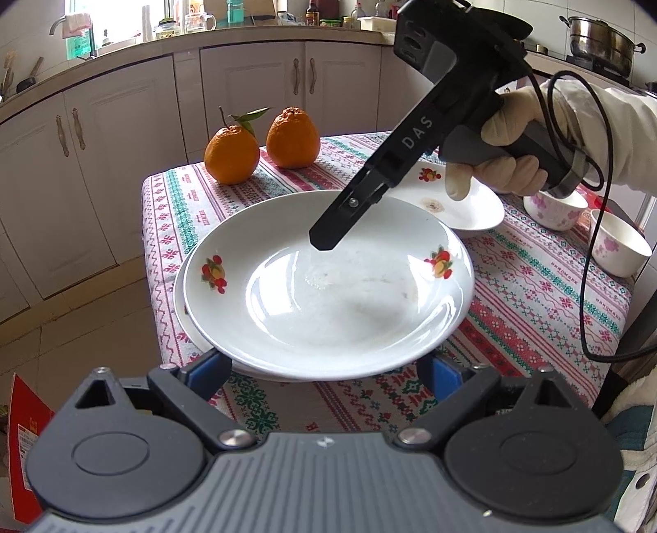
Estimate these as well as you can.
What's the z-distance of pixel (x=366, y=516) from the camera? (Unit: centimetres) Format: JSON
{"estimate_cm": 3.9}
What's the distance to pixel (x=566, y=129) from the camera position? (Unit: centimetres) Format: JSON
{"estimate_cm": 15.9}
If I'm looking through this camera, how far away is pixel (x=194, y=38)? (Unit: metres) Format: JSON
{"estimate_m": 0.652}
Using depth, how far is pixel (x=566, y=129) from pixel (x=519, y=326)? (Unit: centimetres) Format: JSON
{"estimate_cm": 16.7}
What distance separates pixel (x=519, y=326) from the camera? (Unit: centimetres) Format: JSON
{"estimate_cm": 21.5}
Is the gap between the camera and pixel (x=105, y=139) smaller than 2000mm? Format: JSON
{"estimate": true}
